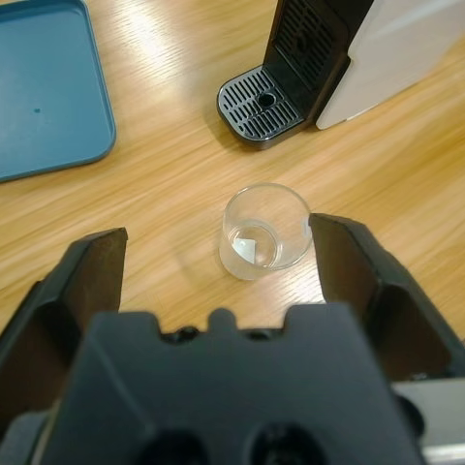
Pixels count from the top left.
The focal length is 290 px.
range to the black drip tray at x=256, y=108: 32 cm
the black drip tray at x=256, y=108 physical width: 7 cm
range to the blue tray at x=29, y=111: 32 cm
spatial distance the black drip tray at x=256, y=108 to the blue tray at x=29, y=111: 25 cm
